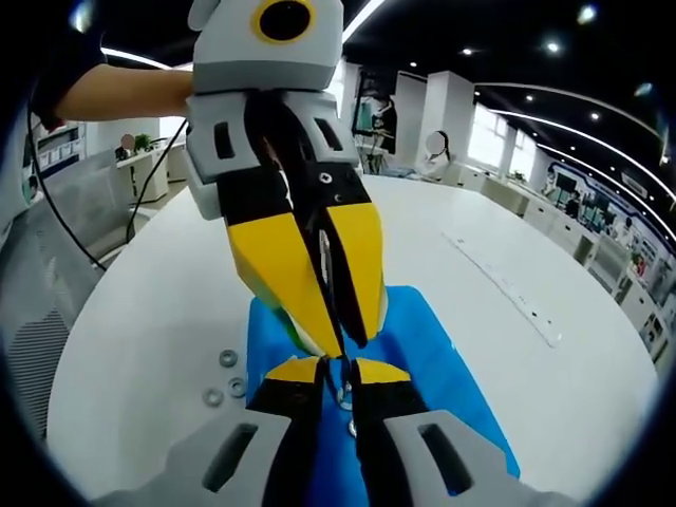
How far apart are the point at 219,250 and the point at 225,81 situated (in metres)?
0.23

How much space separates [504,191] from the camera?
2.29 metres

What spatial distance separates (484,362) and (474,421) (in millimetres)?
100

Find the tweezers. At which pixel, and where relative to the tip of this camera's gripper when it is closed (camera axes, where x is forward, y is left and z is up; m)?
(324, 260), offset (-0.048, 0.009, 0.061)

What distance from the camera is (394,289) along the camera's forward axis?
0.17 m

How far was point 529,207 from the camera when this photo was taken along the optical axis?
1.73 meters

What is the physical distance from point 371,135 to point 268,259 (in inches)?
78.62

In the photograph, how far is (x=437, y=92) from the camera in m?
3.01

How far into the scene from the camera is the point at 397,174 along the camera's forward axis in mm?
2058

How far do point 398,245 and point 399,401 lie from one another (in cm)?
28.7

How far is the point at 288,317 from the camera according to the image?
0.212 feet

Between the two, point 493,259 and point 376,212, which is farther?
point 493,259

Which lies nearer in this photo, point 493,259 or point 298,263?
point 298,263

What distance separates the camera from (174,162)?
285.8cm

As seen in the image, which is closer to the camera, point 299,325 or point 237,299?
point 299,325

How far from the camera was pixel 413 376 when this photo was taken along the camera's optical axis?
148 mm

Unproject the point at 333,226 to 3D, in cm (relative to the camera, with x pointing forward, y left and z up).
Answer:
(7.4, 0.2, 1.1)

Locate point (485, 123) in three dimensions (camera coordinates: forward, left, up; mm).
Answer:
(3665, -3363, 3138)
